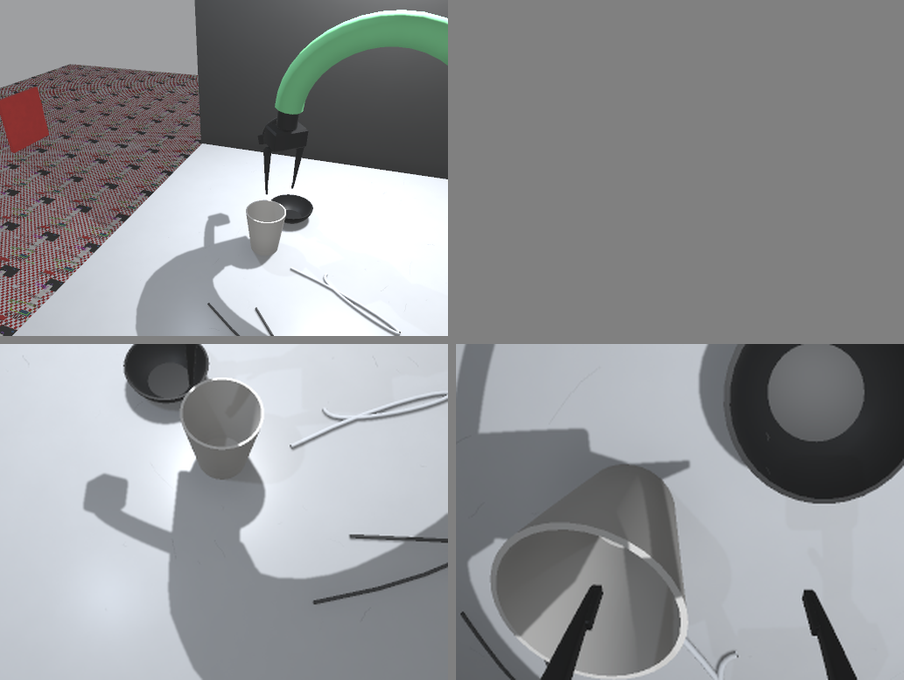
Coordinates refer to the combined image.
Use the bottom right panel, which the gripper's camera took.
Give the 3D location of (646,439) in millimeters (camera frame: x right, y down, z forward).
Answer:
(-21, -44, 219)

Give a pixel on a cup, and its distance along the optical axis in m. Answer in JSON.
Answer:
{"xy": [581, 560], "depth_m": 0.223}

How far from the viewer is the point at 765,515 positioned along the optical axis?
236 millimetres

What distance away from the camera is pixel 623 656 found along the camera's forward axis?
0.177m

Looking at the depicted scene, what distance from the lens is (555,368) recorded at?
7.96 inches

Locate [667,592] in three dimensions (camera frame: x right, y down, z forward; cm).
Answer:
(-0.7, 4.3, 19.1)

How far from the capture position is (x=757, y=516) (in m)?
0.237

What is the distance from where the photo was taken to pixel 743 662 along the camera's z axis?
0.303 m

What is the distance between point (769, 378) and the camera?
0.631ft

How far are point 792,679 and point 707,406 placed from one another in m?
0.263

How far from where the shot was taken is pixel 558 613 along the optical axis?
188 millimetres

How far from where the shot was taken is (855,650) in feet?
0.956

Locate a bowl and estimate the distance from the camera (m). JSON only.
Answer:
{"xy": [825, 396], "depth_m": 0.194}
